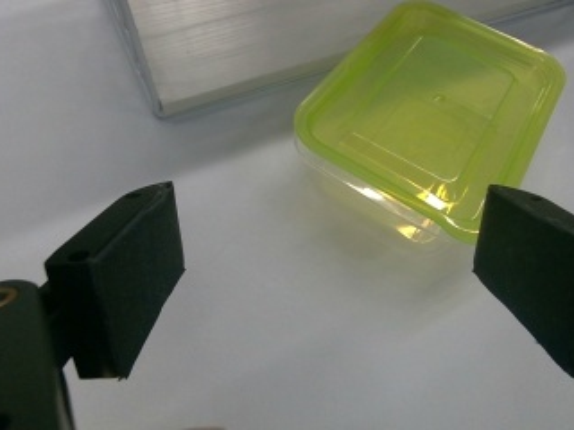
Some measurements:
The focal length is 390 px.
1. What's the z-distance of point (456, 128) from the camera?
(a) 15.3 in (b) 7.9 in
(b)
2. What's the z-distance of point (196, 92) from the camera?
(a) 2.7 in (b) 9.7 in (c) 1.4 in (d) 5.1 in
(b)
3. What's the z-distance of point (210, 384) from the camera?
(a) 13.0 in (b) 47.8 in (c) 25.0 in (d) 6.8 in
(d)
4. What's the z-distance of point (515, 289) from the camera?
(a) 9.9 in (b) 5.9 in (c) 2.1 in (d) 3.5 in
(d)
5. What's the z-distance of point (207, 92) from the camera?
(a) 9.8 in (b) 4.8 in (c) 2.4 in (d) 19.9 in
(a)
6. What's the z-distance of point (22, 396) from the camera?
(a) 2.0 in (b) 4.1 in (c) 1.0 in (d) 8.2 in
(a)
